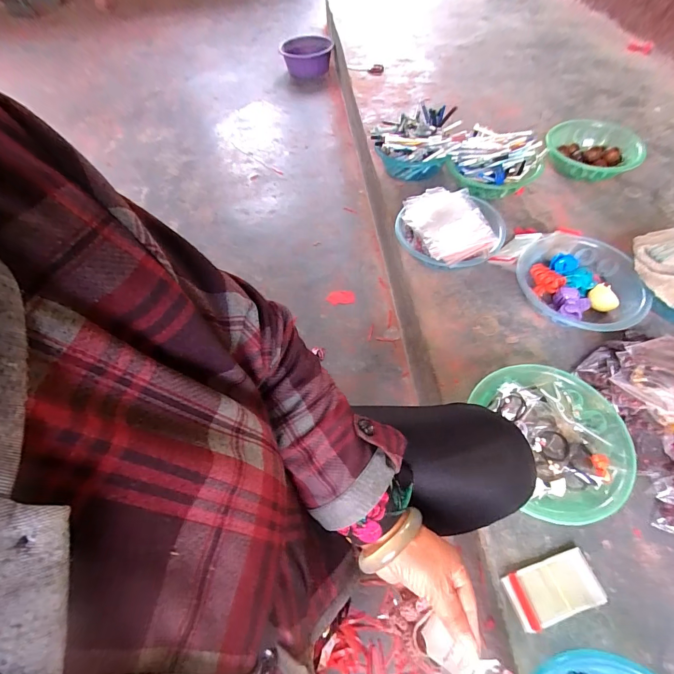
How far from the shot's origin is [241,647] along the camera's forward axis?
0.176 metres

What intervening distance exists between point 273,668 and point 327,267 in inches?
39.32

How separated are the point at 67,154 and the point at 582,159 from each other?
1.161 m

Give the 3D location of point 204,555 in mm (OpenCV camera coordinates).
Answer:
(-68, 112, 178)

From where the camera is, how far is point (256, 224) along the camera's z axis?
1250 mm

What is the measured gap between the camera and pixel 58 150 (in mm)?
167

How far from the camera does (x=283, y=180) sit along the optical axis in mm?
1372

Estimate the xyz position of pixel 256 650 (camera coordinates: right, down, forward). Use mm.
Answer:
(-43, 165, 182)

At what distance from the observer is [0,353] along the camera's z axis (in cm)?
12.7

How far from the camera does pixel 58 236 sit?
152 mm

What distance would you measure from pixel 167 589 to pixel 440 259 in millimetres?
695

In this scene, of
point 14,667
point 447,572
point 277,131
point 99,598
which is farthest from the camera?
point 277,131

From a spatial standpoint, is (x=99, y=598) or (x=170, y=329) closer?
(x=99, y=598)

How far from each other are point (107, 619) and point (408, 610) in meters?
0.284

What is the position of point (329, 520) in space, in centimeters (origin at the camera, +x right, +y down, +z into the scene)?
(-0.7, 17.1, 32.3)

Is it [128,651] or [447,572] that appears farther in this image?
[447,572]

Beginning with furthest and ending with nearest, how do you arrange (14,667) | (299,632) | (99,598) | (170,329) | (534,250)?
(534,250)
(299,632)
(170,329)
(99,598)
(14,667)

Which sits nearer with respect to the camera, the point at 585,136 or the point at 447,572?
the point at 447,572

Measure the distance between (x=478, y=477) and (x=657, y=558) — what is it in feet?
1.300

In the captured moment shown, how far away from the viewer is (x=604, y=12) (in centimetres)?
136.7

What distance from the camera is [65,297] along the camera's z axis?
6.36 inches

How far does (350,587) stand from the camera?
0.330 meters

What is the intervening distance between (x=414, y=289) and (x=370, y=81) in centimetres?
99.3
